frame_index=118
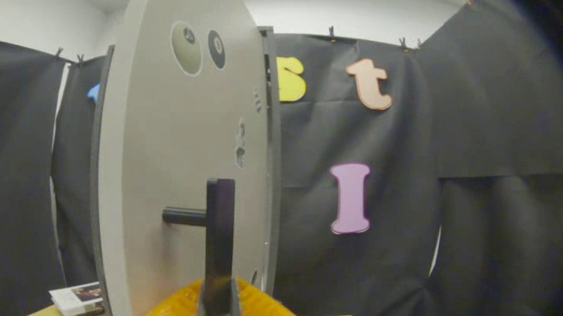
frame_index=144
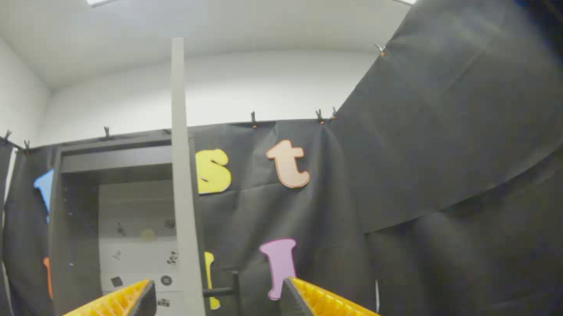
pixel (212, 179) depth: 105.0 centimetres
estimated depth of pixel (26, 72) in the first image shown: 63.6 centimetres
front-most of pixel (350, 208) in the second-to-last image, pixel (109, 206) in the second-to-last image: Pixel (109, 206) in the second-to-last image
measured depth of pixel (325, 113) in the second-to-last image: 98.4 centimetres
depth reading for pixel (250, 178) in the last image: 109.3 centimetres
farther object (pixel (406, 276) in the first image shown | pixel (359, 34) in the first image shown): Pixel (359, 34) in the first image shown
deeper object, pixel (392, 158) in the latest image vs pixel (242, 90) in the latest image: Pixel (242, 90) in the latest image
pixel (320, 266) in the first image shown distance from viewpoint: 92.1 centimetres
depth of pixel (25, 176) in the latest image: 73.3 centimetres
